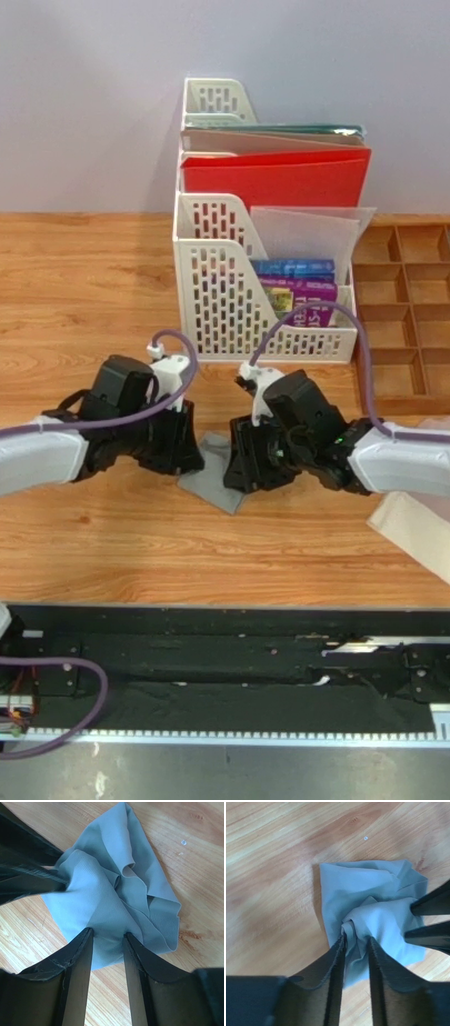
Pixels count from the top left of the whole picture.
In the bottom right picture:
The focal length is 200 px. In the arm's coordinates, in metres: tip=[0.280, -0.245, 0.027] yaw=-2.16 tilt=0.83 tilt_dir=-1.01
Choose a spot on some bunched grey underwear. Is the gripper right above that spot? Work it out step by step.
Bunched grey underwear: at (366, 891)
Where the gripper would land: (356, 941)
Gap right in the image: about 0.013 m
Gap up in the image: about 0.036 m
Image right, in the arm's axes = (cos(yaw), sin(yaw)) = (cos(-2.16), sin(-2.16)) = (-0.556, -0.831)
Image up, in the arm's axes = (-sin(yaw), cos(yaw)) = (0.831, -0.556)
Move = gap right * image right + gap up * image up = 0.013 * (-0.556, -0.831) + 0.036 * (0.831, -0.556) = (0.023, -0.031) m
New position = tip + move = (0.280, -0.245) + (0.023, -0.031) = (0.303, -0.276) m
Length of the move = sqrt(0.023^2 + (-0.031)^2) = 0.039 m
Lined up (within 0.02 m)? 0.039 >= 0.02, so no
